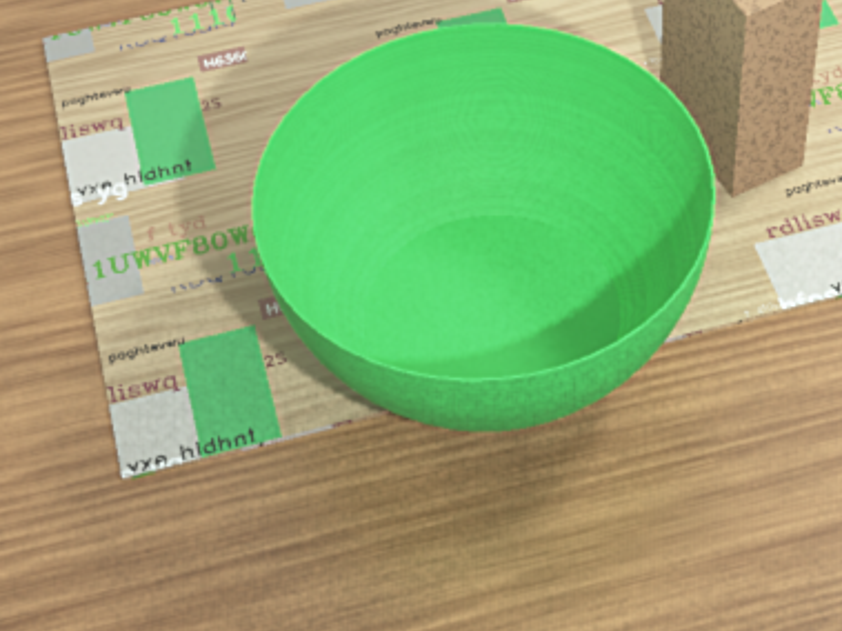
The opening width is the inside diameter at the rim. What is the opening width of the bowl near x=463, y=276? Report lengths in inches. Approx. 7.4 in
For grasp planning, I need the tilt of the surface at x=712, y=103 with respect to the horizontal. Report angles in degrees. Approx. 90°
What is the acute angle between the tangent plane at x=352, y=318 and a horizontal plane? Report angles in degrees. Approx. 49°
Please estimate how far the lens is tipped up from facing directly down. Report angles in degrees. Approx. 36°
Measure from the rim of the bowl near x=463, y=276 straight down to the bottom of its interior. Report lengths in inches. Approx. 3.4 in
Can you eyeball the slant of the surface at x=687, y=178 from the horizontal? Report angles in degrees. Approx. 77°
